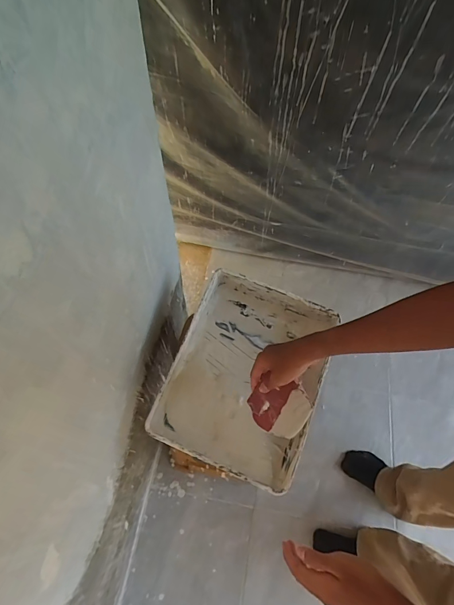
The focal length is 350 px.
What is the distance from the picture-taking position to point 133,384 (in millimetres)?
673

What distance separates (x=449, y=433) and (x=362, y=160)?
864 millimetres

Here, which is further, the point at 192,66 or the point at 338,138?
the point at 338,138

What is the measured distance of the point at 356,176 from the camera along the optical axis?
853mm

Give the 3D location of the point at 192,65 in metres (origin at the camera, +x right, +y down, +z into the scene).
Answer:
(-0.065, -0.445, 0.652)

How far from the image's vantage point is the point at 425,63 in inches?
23.25

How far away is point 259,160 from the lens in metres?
0.87

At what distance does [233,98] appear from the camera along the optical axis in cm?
70.1

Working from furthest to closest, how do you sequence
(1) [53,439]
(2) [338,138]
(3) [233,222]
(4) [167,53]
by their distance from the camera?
(3) [233,222] → (2) [338,138] → (4) [167,53] → (1) [53,439]

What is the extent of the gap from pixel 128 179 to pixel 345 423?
0.96 meters

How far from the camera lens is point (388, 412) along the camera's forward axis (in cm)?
109.6

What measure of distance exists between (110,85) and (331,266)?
3.540 feet

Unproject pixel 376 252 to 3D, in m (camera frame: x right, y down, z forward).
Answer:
(0.493, -0.164, 1.149)

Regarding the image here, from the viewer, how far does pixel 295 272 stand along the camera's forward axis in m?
1.37

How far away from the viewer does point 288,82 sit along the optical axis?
658mm

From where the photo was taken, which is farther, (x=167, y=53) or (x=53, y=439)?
(x=167, y=53)

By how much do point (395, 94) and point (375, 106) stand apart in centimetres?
4.7

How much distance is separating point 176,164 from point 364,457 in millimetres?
1002

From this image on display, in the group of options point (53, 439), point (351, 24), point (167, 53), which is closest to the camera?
point (53, 439)

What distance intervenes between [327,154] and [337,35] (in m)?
0.26

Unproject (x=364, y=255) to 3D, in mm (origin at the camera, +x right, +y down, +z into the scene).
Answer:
(464, -160, 1178)

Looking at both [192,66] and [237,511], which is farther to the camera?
[237,511]

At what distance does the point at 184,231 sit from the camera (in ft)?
4.26
